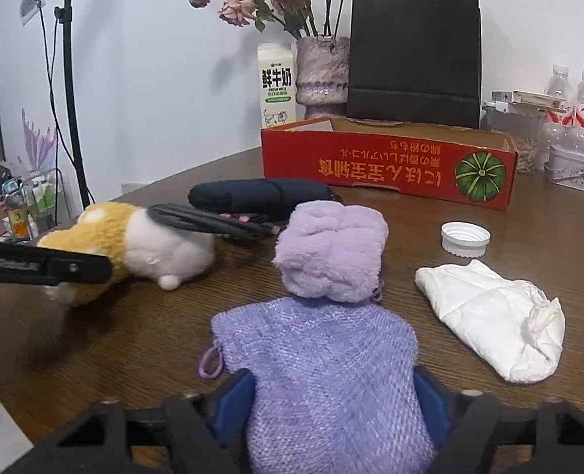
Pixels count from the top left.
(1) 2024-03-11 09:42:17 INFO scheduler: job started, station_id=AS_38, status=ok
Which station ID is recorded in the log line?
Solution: AS_38
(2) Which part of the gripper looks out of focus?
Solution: The fingers at the bottom edge
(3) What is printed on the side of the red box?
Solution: It has upside-down yellow Japanese writing and a round green design.
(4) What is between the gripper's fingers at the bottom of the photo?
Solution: A purple cloth
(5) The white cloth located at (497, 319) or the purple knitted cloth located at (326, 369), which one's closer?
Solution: The purple knitted cloth
